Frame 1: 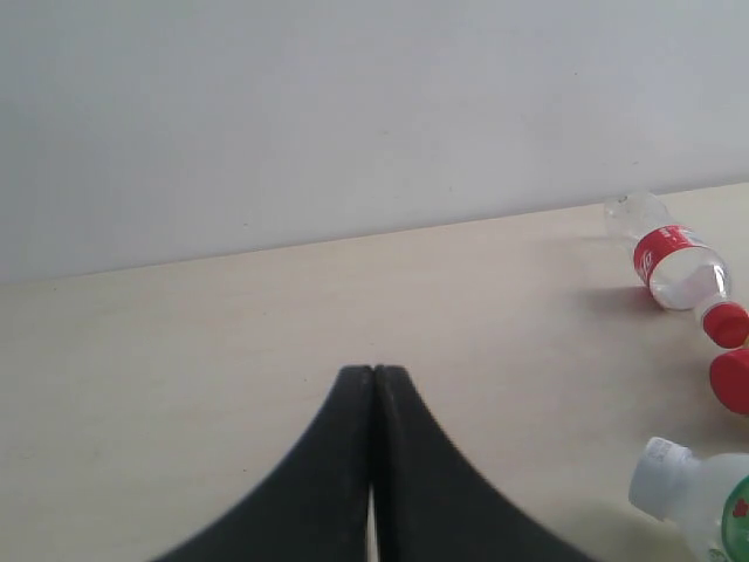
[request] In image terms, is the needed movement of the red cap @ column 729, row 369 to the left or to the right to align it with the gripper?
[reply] left
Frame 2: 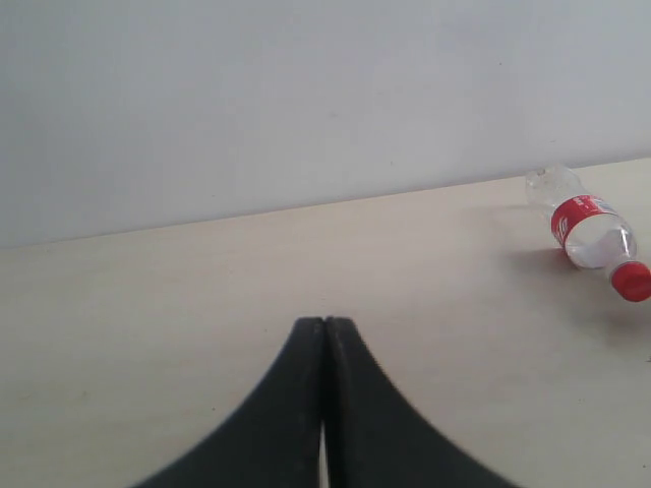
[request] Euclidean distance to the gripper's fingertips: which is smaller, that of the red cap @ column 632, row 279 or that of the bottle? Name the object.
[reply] red cap
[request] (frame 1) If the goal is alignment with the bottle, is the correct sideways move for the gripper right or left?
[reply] right
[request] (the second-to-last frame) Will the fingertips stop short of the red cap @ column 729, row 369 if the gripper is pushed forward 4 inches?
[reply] yes
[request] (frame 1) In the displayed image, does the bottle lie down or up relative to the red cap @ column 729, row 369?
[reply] up
